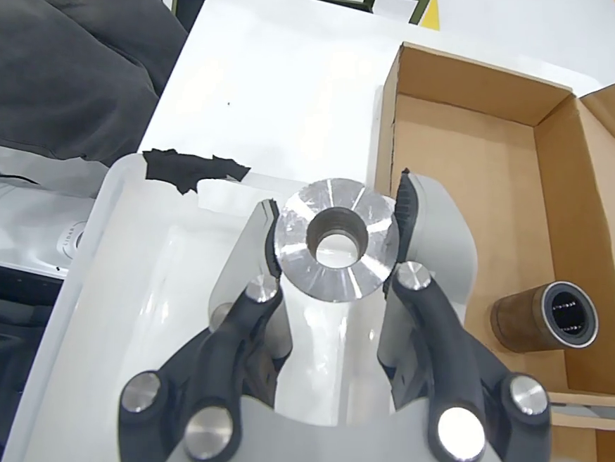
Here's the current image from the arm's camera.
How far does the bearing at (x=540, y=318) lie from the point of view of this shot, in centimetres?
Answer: Roughly 25.3 cm from the viewpoint.
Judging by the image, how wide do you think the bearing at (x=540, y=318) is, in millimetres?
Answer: It measures about 52 mm.
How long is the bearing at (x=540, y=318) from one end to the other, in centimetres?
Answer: It measures roughly 8.6 cm.
